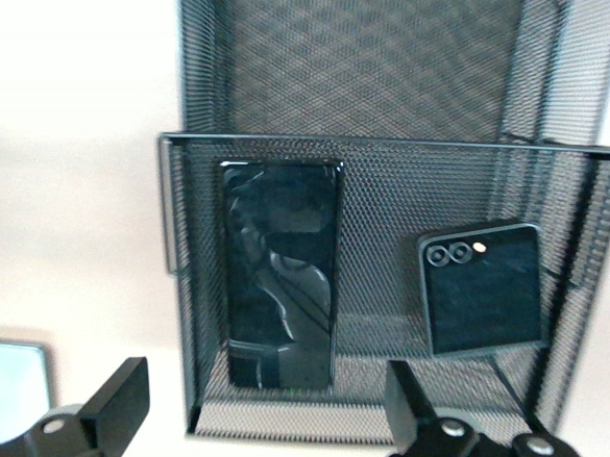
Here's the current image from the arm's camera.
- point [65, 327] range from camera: 16 inches
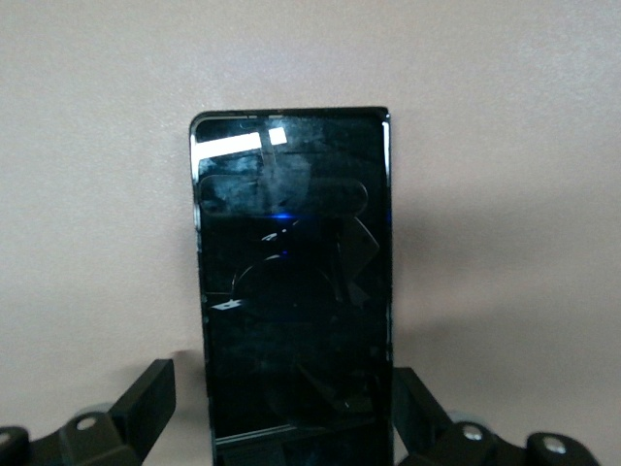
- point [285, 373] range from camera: 6 inches
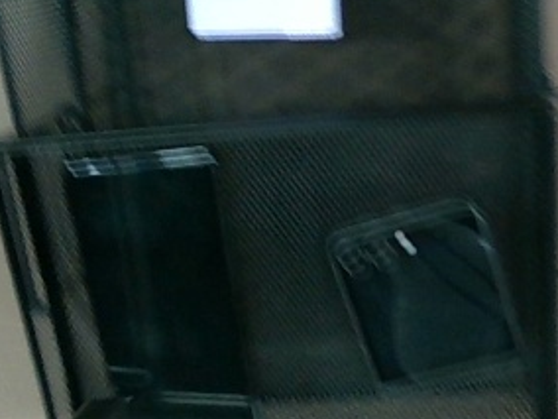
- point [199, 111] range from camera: 19 inches
